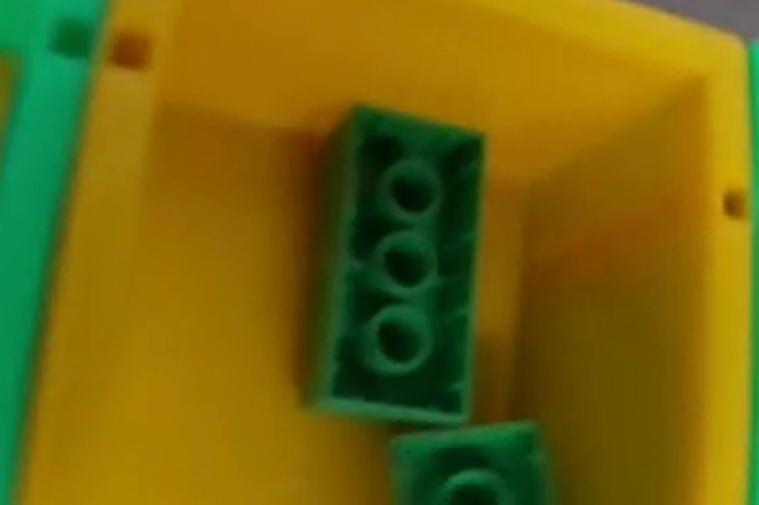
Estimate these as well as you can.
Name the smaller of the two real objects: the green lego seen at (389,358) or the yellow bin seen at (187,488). the green lego
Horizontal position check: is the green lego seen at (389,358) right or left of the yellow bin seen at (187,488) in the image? right
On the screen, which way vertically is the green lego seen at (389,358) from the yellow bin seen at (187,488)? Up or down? up
